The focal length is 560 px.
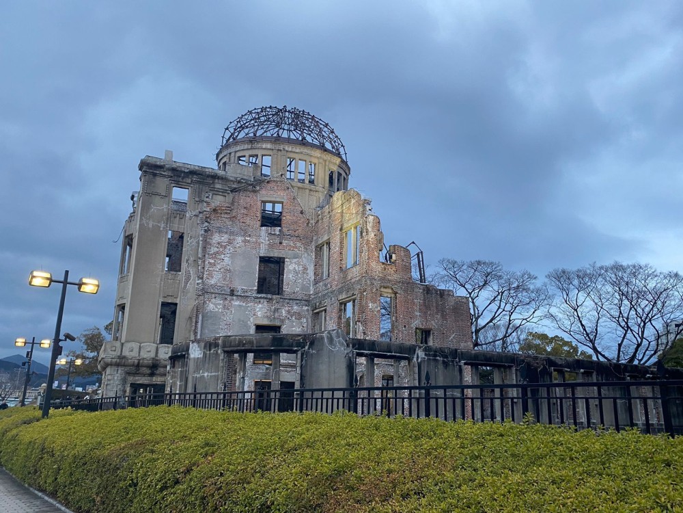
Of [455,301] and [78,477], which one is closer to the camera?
[78,477]

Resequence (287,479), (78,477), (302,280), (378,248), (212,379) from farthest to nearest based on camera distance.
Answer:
(302,280) > (378,248) > (212,379) > (78,477) > (287,479)

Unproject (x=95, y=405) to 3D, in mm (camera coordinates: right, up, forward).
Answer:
(-8076, -4872, 18359)

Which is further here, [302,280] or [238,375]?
[302,280]

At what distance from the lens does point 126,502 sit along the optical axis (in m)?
7.43

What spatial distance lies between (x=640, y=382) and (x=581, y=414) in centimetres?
2184

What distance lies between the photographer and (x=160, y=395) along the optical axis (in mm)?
15289

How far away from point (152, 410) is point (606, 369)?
19119 millimetres

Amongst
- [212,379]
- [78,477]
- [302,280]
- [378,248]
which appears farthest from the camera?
[302,280]

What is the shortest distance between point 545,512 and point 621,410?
21.3m

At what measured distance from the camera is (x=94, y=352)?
178 feet

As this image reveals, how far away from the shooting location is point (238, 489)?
18.5ft

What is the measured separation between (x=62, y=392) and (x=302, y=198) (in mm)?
27375

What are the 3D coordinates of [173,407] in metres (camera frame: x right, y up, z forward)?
(-3.92, -3.51, 13.05)

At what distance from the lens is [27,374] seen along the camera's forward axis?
32875mm

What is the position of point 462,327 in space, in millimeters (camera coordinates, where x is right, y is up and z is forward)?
(6326, -3746, 29375)

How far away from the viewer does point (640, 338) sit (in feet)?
113

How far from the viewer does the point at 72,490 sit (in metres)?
9.52

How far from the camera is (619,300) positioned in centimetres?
3588

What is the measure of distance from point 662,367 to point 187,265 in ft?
81.4

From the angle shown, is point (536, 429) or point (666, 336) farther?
point (666, 336)

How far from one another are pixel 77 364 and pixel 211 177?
26.1 m

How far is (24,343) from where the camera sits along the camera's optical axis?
29.0 meters
